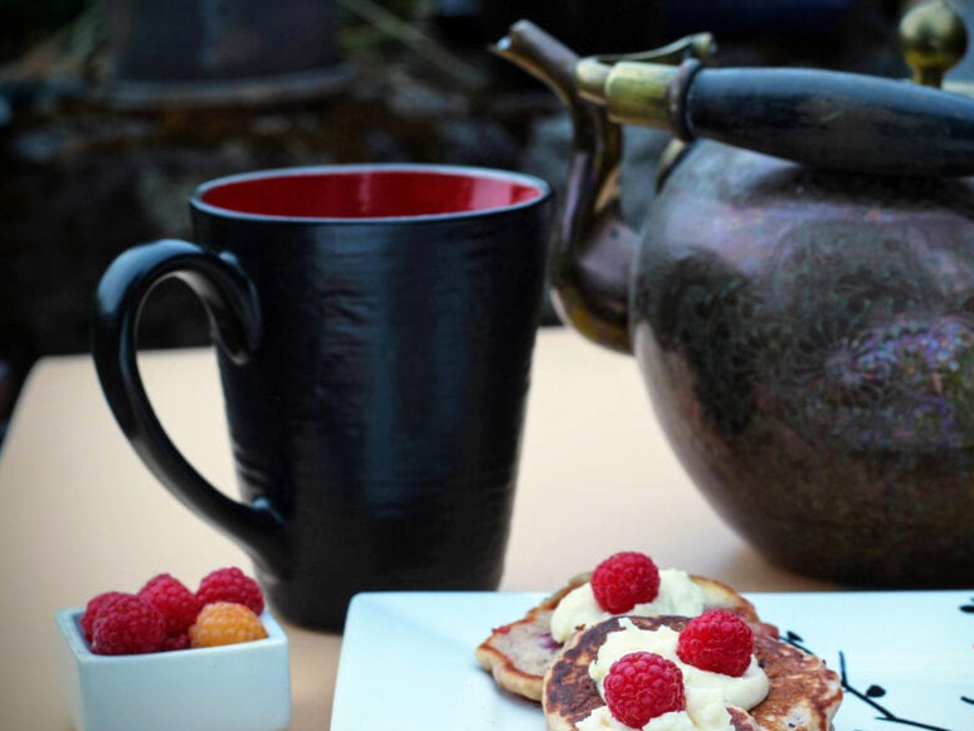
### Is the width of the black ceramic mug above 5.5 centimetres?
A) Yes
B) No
A

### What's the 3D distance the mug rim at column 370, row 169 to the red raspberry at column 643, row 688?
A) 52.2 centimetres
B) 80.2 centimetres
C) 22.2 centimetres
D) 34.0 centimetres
C

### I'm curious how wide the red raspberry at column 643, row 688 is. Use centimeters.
1.9 centimetres

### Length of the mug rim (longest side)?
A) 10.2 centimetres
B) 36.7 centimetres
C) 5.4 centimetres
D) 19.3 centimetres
A

